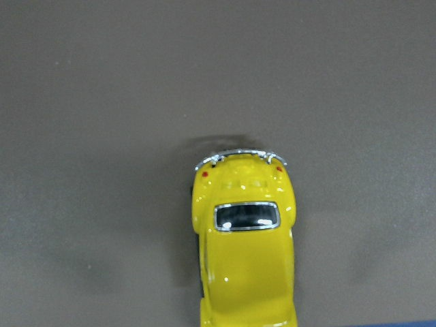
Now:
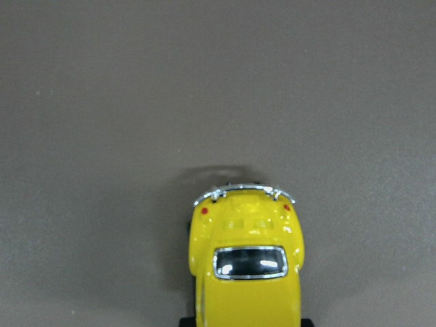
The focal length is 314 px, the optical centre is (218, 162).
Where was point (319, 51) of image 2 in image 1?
[314, 20]
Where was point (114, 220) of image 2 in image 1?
[126, 181]
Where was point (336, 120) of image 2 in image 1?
[330, 86]
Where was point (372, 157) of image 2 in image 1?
[365, 120]
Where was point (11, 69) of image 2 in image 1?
[30, 41]
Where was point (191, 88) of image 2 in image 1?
[195, 57]
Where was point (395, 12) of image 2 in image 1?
out of view
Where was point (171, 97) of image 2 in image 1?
[176, 66]
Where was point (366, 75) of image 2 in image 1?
[359, 43]
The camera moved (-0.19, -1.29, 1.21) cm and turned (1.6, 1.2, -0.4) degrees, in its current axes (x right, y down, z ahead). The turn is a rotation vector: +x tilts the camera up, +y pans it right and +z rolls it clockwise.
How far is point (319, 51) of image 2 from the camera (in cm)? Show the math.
Same point in image 1: (314, 20)
Lens distortion: small
Corrected for the turn = (314, 20) rotated by (-1.6, -1.2, 0.4) degrees = (307, 32)
Parallax in y = 32 - 51 = -19 px
Pixels from centre = 32 - 162 = -130 px
Depth = (focal length × move down - pixels from centre × move ahead) / parallax = (314 × (-1.29) - (-130) × 1.21) / (-19) = (-405.06 - (-157.3)) / (-19) = -247.76 / (-19) = 13.0 cm
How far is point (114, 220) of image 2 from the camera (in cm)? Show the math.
Same point in image 1: (126, 181)
Lens distortion: small
Corrected for the turn = (126, 181) rotated by (-1.6, -1.2, 0.4) degrees = (118, 189)
Parallax in y = 189 - 220 = -31 px
Pixels from centre = 189 - 162 = 27 px
Depth = (focal length × move down - pixels from centre × move ahead) / parallax = (314 × (-1.29) - 27 × 1.21) / (-31) = (-405.06 - 32.67) / (-31) = -437.73 / (-31) = 14.1 cm
